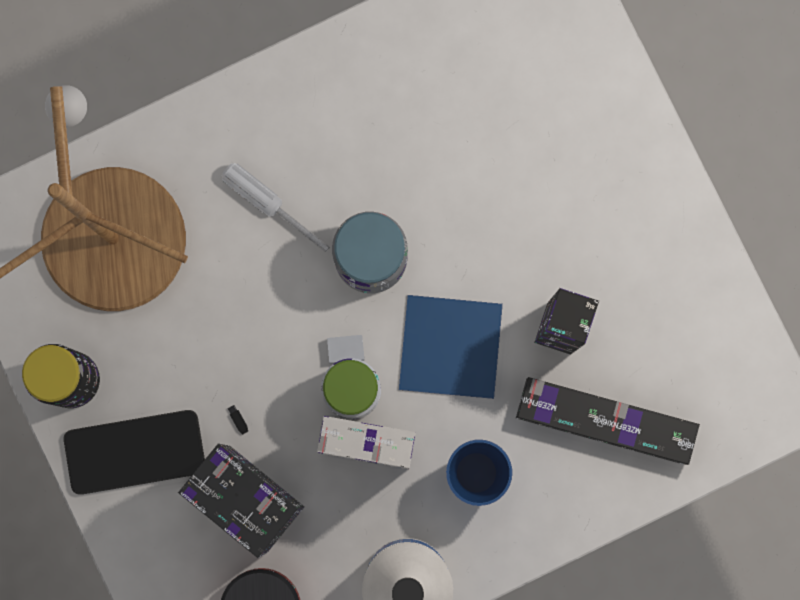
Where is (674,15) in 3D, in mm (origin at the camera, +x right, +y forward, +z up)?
(380, 3102, 393)

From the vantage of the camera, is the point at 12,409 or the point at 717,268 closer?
the point at 717,268

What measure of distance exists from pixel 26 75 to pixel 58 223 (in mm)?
738

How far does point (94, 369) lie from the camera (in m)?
2.372

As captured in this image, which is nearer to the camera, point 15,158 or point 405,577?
point 405,577

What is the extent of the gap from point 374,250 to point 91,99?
2.974ft

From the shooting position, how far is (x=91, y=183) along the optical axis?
2.413 meters

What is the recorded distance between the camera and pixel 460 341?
7.903ft

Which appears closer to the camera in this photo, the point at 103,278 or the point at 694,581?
the point at 103,278

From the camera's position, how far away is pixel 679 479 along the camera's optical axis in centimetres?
240.1

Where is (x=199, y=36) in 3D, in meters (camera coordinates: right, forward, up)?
(-0.277, 3.100, 0.364)

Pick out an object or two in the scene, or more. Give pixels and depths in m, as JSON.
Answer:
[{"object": "jar", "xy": [60, 376], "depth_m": 2.258}, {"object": "tile", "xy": [450, 346], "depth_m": 2.408}]

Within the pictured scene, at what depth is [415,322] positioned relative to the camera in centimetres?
241.1

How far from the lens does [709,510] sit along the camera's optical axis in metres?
3.047

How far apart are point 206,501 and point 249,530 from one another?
0.052m

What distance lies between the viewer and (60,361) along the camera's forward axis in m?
2.259

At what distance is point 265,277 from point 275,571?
315mm

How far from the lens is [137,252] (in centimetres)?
240.7
